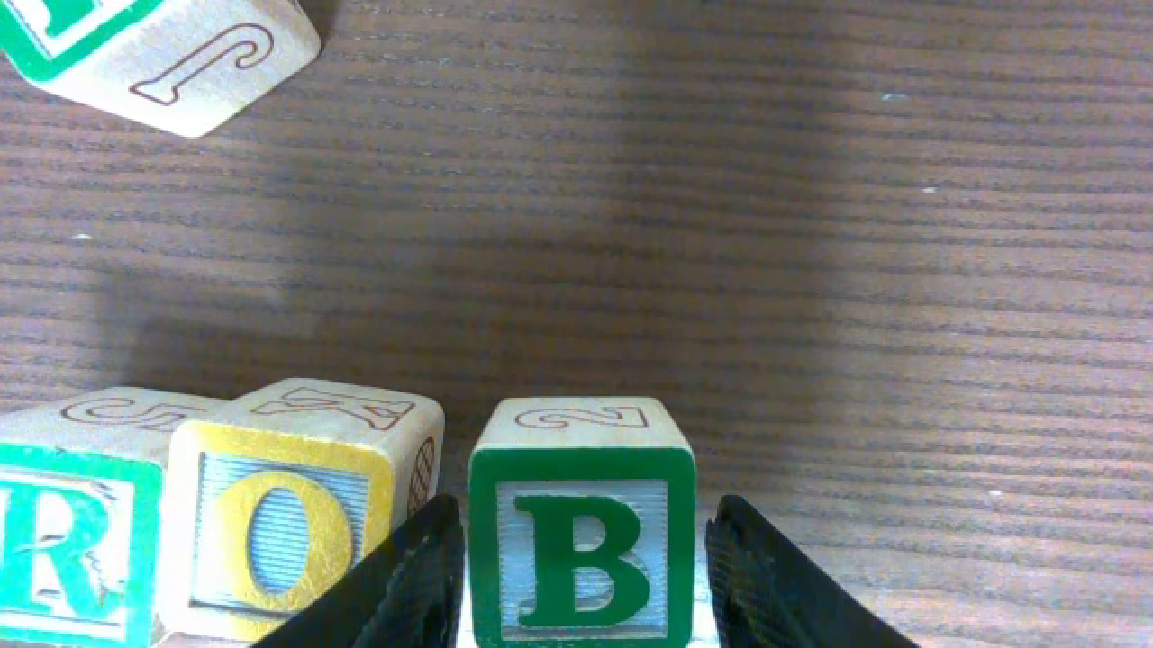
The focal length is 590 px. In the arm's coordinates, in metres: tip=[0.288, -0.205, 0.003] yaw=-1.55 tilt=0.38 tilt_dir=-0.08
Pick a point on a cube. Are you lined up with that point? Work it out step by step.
Cube: pixel (81, 443)
Going straight down, the gripper lands at: (574, 531)
Gap right in the picture ≈ -0.067 m
Gap up in the picture ≈ 0.018 m
Picture right, in the arm's axes = (cos(yaw), sin(yaw)) = (cos(-1.55), sin(-1.55)) = (0.021, -1.000)
Picture up, in the arm's axes = (-sin(yaw), cos(yaw)) = (1.000, 0.021)
Move = gap right × picture right + gap up × picture up = -0.067 × (0.021, -1.000) + 0.018 × (1.000, 0.021) = (0.017, 0.067) m
Target = tip + move = (0.288, -0.205) + (0.017, 0.067) = (0.305, -0.138) m
Distance to move = √(0.017² + 0.067²) = 0.069 m
Lined up (within 0.02 m)? 0.069 ≥ 0.02, so no
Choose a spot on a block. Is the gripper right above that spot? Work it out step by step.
Block: pixel (582, 470)
Going straight down, the gripper lands at: (574, 531)
Gap right in the picture ≈ 0.000 m
Gap up in the picture ≈ 0.016 m
Picture right, in the arm's axes = (cos(yaw), sin(yaw)) = (cos(-1.55), sin(-1.55)) = (0.021, -1.000)
Picture up, in the arm's axes = (-sin(yaw), cos(yaw)) = (1.000, 0.021)
Move = gap right × picture right + gap up × picture up = 0.000 × (0.021, -1.000) + 0.016 × (1.000, 0.021) = (0.016, 0.000) m
Target = tip + move = (0.288, -0.205) + (0.016, 0.000) = (0.304, -0.205) m
Distance to move = √(0.016² + 0.000²) = 0.016 m
Lined up (within 0.02 m)? 0.016 < 0.02, so yes
